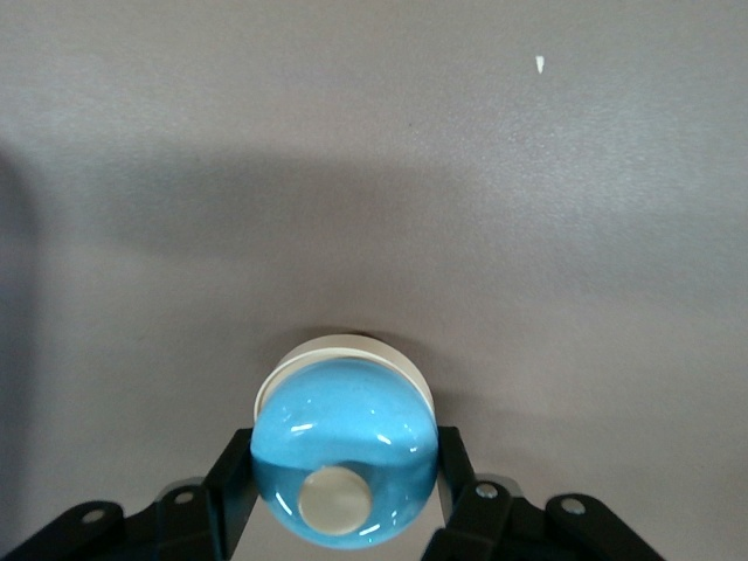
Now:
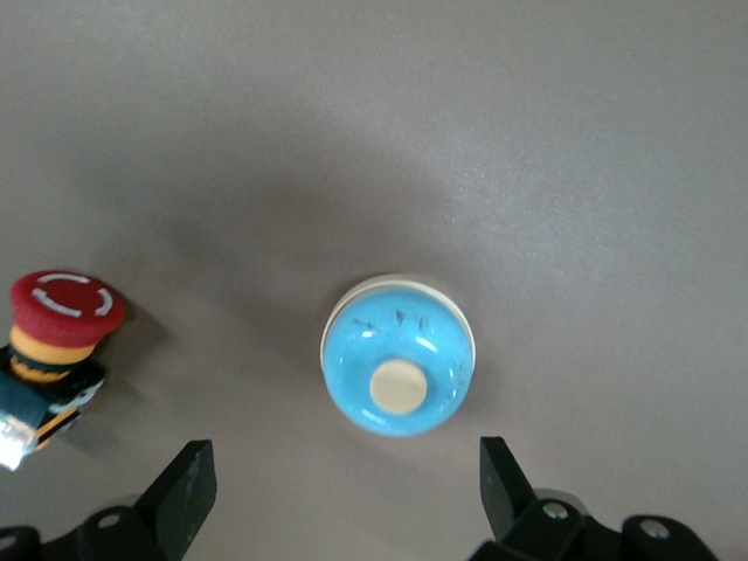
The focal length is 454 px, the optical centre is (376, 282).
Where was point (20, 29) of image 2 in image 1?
[409, 357]
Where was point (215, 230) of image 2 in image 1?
[658, 469]
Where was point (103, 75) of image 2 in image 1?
[502, 367]
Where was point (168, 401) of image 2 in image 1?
out of view
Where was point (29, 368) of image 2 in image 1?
out of view
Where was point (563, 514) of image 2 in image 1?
on the gripper
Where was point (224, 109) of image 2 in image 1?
[640, 352]
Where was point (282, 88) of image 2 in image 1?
[699, 310]
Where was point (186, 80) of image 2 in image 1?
[592, 340]
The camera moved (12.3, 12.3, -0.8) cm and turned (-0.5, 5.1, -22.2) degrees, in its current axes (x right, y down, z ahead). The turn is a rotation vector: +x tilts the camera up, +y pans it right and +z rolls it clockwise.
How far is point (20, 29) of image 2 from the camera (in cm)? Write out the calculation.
In image 1: (409, 357)
Lens distortion: small
Corrected for the turn = (409, 357) rotated by (0.5, -5.1, 22.2) degrees = (340, 352)
Parallax in y = 352 - 29 = 323 px
Pixels from centre = 352 - 282 = 70 px
Depth = (focal length * move down - pixels from centre * move ahead) / parallax = (454 * 12.3 - 70 * (-0.8)) / 323 = (5584.2 - (-56)) / 323 = 5640.2 / 323 = 17.5 cm
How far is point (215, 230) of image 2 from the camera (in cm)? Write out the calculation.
In image 1: (658, 469)
Lens distortion: small
Corrected for the turn = (658, 469) rotated by (0.5, -5.1, 22.2) degrees = (520, 538)
Parallax in y = 538 - 230 = 308 px
Pixels from centre = 538 - 282 = 256 px
Depth = (focal length * move down - pixels from centre * move ahead) / parallax = (454 * 12.3 - 256 * (-0.8)) / 308 = (5584.2 - (-204.8)) / 308 = 5789 / 308 = 18.8 cm
